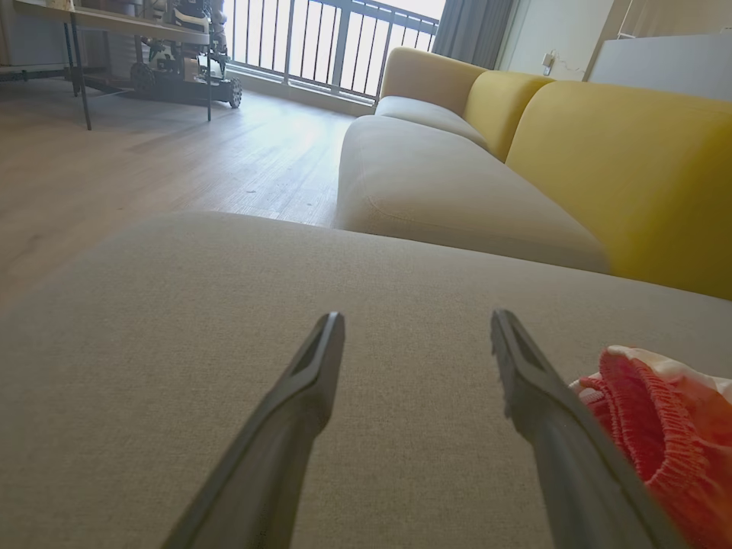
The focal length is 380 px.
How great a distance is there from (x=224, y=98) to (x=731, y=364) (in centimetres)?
279.3

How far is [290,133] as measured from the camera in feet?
7.403

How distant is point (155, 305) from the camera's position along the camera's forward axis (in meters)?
0.313

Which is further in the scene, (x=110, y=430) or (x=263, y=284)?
(x=263, y=284)

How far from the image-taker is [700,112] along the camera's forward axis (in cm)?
63.6

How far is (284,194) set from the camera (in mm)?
1477

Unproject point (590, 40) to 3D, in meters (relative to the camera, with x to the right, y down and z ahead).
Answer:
(1.026, -1.084, 1.554)

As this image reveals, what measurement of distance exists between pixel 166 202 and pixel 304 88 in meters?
2.369

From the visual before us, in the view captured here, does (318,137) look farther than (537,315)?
Yes

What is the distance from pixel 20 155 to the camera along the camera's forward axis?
137.2 cm

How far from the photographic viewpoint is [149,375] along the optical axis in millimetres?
252

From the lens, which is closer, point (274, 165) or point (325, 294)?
point (325, 294)

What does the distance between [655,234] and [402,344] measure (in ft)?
2.225

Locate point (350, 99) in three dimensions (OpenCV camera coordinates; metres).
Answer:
(-0.135, -1.496, 3.192)

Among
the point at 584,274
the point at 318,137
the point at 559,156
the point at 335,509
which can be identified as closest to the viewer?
the point at 335,509

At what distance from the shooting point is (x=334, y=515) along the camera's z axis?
0.192 m

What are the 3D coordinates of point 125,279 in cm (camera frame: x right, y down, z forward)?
(-20.4, 0.4, 34.1)

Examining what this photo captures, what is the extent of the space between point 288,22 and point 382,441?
3630mm

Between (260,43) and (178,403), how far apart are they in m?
3.622

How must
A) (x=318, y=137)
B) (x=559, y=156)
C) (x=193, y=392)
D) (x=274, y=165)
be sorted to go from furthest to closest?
1. (x=318, y=137)
2. (x=274, y=165)
3. (x=559, y=156)
4. (x=193, y=392)

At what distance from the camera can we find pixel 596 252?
734 mm

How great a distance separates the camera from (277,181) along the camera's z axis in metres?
1.575

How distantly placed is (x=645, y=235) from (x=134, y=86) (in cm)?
269.0
